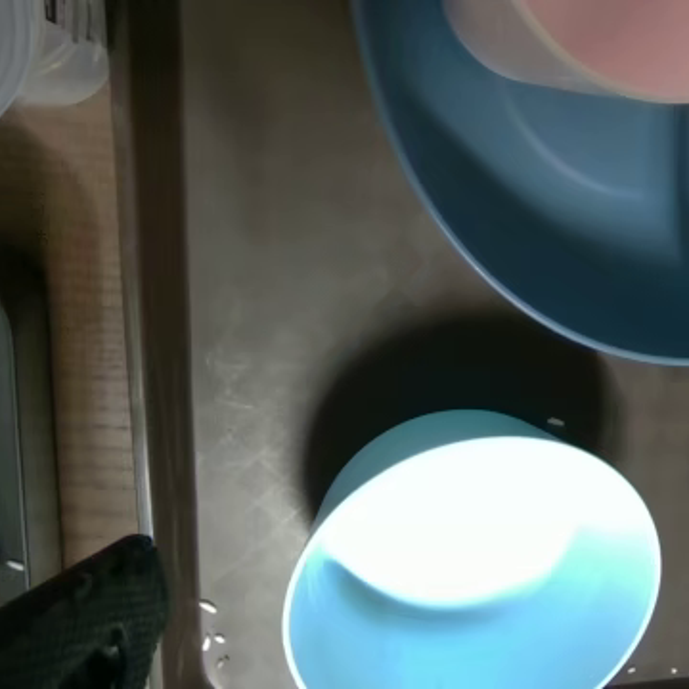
the small white-and-pale-blue bowl at (477, 573) forward separation from fingertips along the gripper's pointing direction	4.2 inches
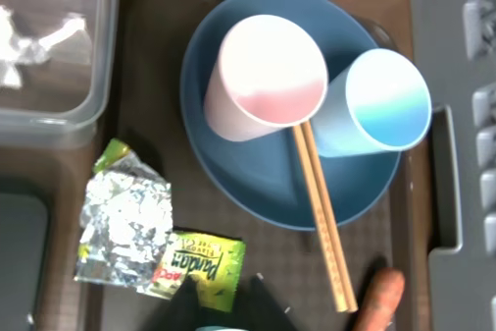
the pink cup at (268, 86) forward separation from fingertips along the gripper's pointing direction	6.9 inches
